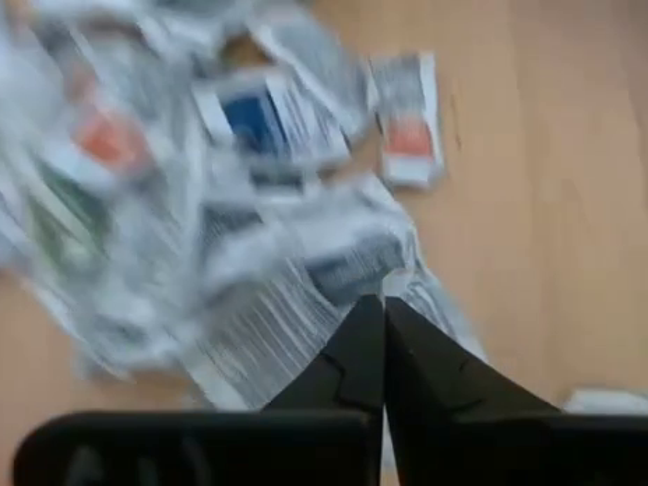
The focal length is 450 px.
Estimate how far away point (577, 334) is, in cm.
16.8
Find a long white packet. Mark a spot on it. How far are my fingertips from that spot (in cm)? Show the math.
Where the fingertips would meet: at (383, 329), depth ~ 10.9 cm
Long white packet: at (261, 118), depth ~ 16.9 cm
Ahead = object depth - fingertip depth = 16.9 - 10.9 = 6.0 cm
Right of the fingertips ~ -3.9 cm
Down from the fingertips ~ -6.9 cm
Distance = sqrt(ahead**2 + right**2 + down**2) = sqrt(6.0**2 + (-3.9)**2 + (-6.9)**2) = 9.9 cm
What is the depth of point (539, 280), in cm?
17.2
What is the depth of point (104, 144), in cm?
14.8
